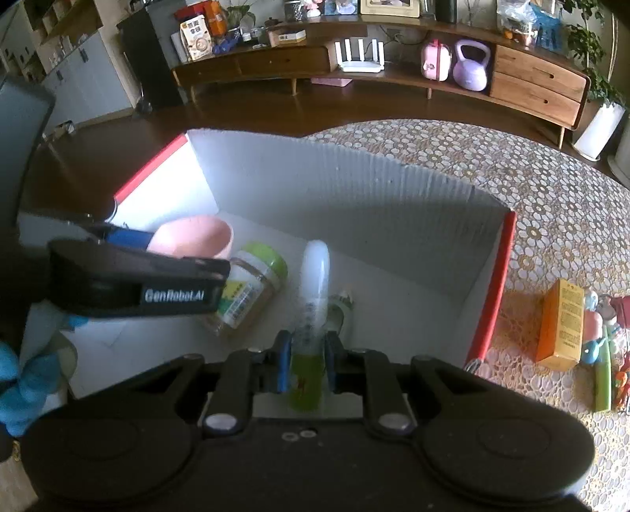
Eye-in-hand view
<question>Tell me the distance from the viewpoint to the white cap seen at (310, 315). (in centimeters)</question>
<answer>Looks like 13.8 centimetres.</answer>
<question>Order the patterned cloth seen at (551, 197) and the box seen at (354, 188) by distance to the camera: which is closest?</question>
<answer>The box is in front.</answer>
<question>Please estimate how far the box seen at (354, 188) lies from the bowl seen at (192, 237). (in centimeters)</question>
<answer>They're about 13.1 centimetres apart.</answer>
<question>Which of the wooden sideboard seen at (394, 66) or the bowl seen at (192, 237) is the shorter distance from the camera?</question>
<answer>Pretty sure it's the bowl.</answer>
<question>how far is the spot at (482, 232) from the patterned cloth seen at (551, 197) in real life
(in centimeters)</question>
<answer>It comes to 23.5 centimetres.</answer>
